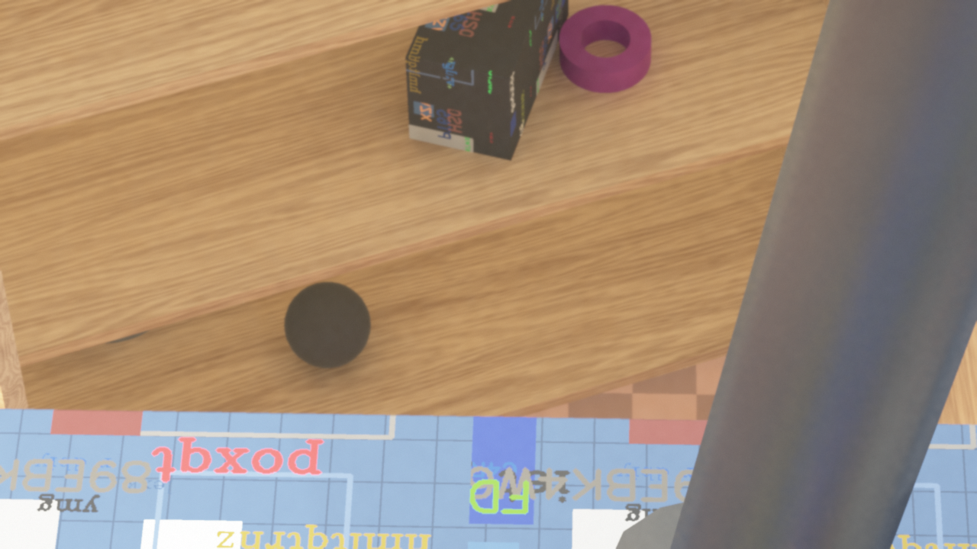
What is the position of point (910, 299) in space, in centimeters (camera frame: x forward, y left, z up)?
(91.6, -10.8, -0.6)

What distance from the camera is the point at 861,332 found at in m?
0.929

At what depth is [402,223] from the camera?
2215 millimetres

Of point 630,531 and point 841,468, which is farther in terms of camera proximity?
point 630,531

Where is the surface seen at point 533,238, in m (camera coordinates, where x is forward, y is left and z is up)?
(2.469, -0.031, 0.025)

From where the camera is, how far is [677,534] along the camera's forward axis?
106.0 centimetres

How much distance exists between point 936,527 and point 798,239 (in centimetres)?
43.1

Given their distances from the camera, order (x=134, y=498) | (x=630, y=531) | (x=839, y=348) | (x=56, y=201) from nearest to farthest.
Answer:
1. (x=839, y=348)
2. (x=630, y=531)
3. (x=134, y=498)
4. (x=56, y=201)

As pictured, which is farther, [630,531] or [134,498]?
[134,498]

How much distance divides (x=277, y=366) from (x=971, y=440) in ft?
3.601

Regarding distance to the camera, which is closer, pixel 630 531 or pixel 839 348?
pixel 839 348

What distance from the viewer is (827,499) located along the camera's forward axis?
98.9 centimetres

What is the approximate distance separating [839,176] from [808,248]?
32 mm

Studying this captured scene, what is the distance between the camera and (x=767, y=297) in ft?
3.111

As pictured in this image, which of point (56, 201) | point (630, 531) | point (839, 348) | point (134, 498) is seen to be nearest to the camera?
point (839, 348)

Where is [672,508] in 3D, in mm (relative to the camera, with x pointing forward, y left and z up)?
(1125, -58, -74)

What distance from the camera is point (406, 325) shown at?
7.954 ft

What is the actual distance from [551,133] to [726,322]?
237 mm

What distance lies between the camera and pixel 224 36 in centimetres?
203.7

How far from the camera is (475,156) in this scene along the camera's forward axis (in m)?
2.247

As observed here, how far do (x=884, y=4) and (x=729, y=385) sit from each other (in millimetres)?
175

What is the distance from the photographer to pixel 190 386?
2395 mm
